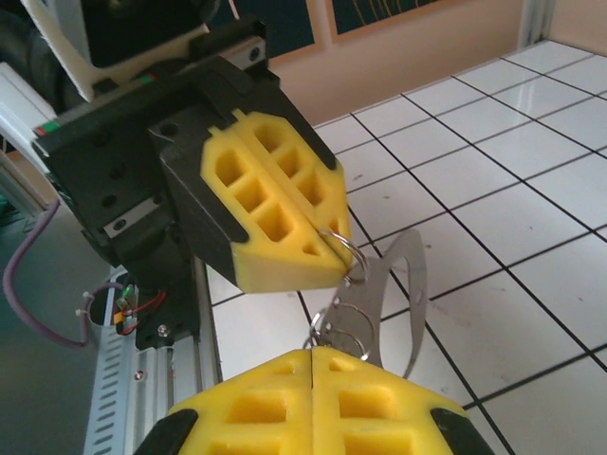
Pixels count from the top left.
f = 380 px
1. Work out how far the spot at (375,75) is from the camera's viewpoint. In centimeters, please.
70.9
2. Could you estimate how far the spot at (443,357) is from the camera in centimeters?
32.3
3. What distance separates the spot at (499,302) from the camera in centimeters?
34.7
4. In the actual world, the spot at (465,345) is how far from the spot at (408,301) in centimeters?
6.5
